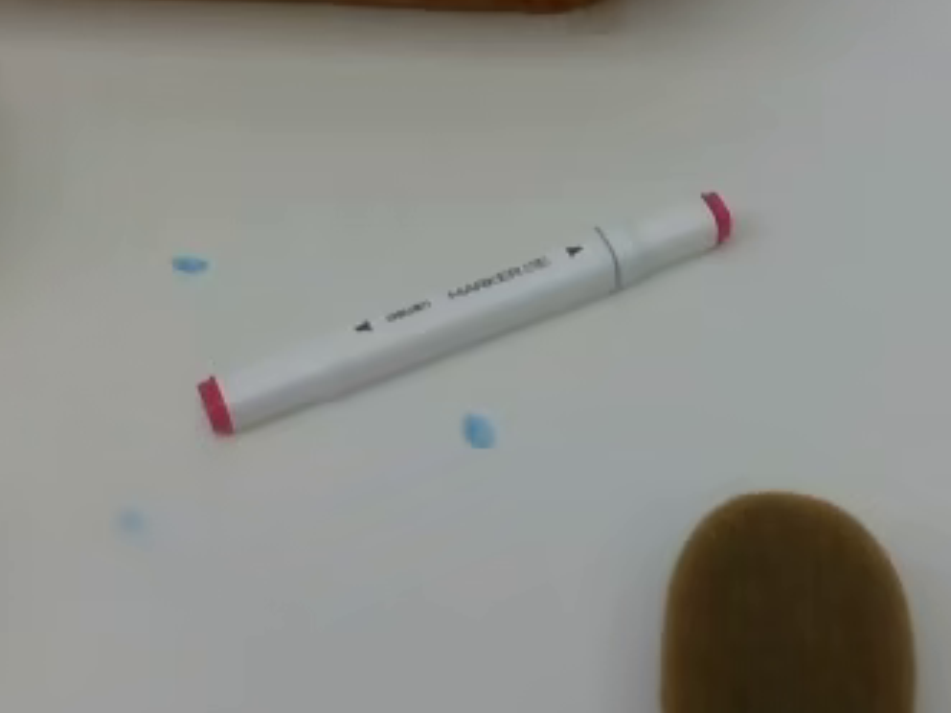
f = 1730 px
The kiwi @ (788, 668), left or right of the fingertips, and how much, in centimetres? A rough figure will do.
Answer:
5 right
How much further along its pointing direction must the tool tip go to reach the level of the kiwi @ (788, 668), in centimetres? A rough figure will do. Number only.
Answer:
20
